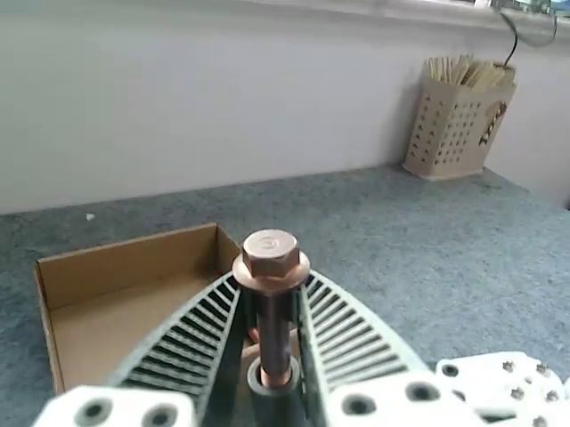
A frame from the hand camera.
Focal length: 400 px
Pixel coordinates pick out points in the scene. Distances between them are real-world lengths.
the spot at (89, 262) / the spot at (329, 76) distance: 378 millimeters
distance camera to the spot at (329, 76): 540 millimeters
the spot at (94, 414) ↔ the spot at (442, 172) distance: 660 millimeters
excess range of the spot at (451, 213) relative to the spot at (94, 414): 497 millimeters
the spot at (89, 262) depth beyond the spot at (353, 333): 231 millimeters
